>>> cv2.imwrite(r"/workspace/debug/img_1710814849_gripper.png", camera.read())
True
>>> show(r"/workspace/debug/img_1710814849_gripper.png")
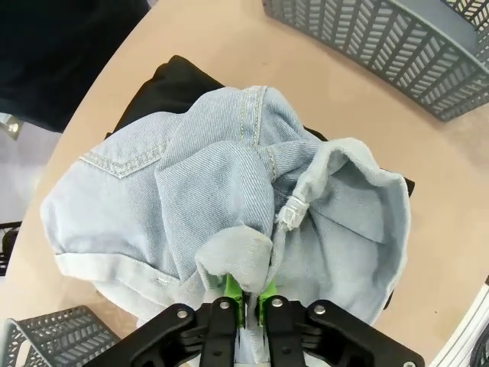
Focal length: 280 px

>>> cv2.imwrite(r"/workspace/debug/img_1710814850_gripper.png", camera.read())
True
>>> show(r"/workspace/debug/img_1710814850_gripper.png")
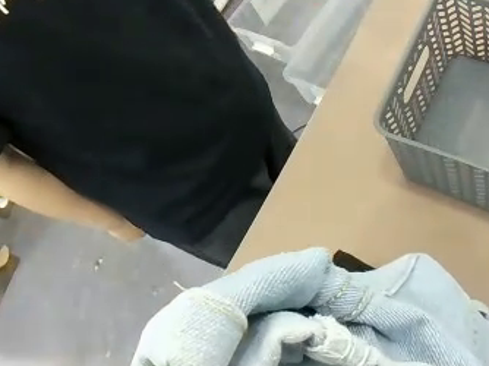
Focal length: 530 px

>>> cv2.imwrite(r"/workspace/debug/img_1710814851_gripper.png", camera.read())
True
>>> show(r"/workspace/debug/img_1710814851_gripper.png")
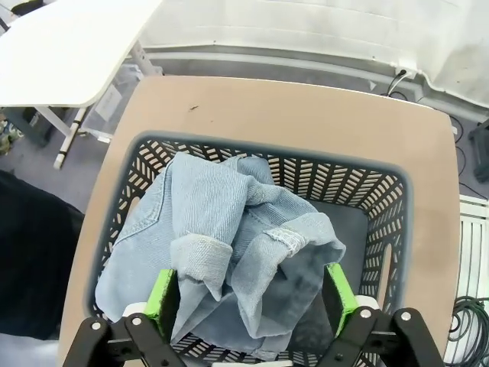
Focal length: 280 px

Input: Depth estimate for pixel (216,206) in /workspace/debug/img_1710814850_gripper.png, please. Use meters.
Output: 0.830 m
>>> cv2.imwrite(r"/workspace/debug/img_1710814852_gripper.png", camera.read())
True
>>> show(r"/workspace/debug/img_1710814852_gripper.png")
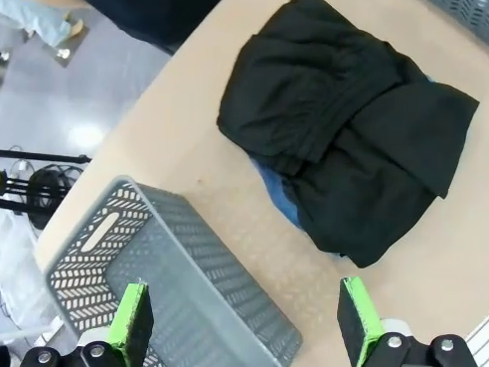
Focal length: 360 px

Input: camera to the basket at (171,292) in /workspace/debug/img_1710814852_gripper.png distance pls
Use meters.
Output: 0.508 m
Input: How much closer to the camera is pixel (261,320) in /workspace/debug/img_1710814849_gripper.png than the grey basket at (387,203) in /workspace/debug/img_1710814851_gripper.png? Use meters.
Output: 0.175 m
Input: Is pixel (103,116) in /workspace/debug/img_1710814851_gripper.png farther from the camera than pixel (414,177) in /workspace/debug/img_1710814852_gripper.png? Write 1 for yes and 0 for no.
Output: 1
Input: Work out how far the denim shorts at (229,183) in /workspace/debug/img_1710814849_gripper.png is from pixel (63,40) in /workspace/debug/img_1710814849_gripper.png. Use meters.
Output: 0.408 m
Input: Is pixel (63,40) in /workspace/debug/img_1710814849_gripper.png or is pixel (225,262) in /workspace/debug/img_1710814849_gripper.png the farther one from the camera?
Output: pixel (63,40) in /workspace/debug/img_1710814849_gripper.png
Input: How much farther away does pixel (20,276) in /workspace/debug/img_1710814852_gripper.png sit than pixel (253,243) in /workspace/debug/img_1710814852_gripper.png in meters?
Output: 1.356 m
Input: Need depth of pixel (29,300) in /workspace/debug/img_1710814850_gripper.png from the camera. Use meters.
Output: 2.017 m
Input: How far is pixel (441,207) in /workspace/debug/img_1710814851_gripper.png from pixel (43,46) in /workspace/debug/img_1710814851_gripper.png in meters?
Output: 1.169 m
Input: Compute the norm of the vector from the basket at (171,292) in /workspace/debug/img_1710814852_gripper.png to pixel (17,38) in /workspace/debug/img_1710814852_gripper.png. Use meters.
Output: 2.684 m
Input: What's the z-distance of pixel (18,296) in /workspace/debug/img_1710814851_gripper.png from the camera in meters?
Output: 0.349 m
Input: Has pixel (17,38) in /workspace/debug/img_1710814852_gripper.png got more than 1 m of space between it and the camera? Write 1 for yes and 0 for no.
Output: 1
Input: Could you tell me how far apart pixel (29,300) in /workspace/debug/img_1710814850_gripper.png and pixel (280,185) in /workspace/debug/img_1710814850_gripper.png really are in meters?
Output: 1.660 m
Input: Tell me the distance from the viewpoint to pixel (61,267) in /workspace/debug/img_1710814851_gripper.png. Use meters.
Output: 0.480 m
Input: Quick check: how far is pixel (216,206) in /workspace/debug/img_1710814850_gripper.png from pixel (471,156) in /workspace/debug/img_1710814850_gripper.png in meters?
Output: 0.396 m
